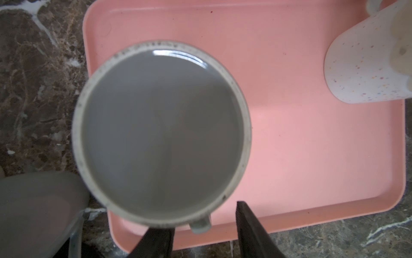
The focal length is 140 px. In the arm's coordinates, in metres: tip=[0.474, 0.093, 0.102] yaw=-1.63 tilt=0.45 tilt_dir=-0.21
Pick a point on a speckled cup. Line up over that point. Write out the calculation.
Speckled cup: pixel (361, 67)
Spot straight below the gripper: (199, 168)
Error right in the picture ≈ 0.164 m
Error up in the picture ≈ 0.106 m
Picture right, in the arm's axes = (cos(yaw), sin(yaw)) = (cos(-1.63), sin(-1.63)) = (-0.059, -0.998)
Picture up, in the arm's axes = (-sin(yaw), cos(yaw)) = (0.998, -0.059)
Move = error right × picture right + error up × picture up = 0.164 × (-0.059, -0.998) + 0.106 × (0.998, -0.059) = (0.096, -0.170) m
Goal = tip + move = (0.474, 0.093) + (0.096, -0.170) = (0.570, -0.077) m
Length of the move = √(0.096² + (-0.170)²) = 0.195 m
Lined up before moving (within 0.02 m)? 0.195 ≥ 0.02, so no
